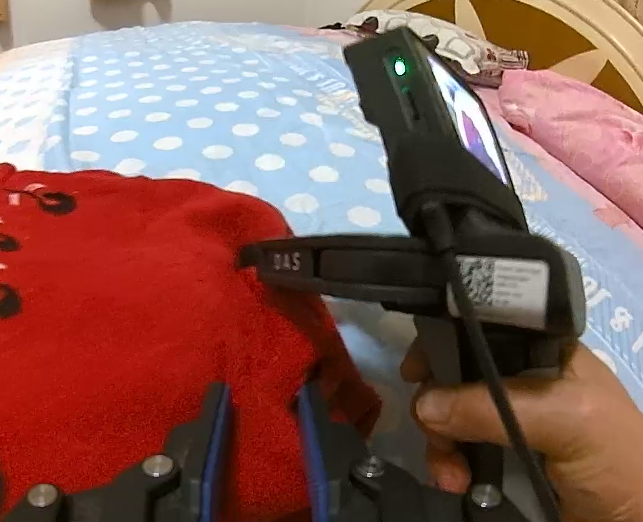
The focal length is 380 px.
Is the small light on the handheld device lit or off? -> Lit, glowing green.
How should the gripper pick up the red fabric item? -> Pinch a fold gently and lift slowly.
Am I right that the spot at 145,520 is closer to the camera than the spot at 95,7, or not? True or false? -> True
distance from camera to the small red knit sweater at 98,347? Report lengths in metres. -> 0.116 metres
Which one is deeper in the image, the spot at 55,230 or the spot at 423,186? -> The spot at 55,230
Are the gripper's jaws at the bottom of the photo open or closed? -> The gripper's jaws are open, with a gap between them.
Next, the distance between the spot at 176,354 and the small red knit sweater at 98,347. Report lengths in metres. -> 0.030 metres
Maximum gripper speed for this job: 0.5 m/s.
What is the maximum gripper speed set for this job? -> 0.5 m/s
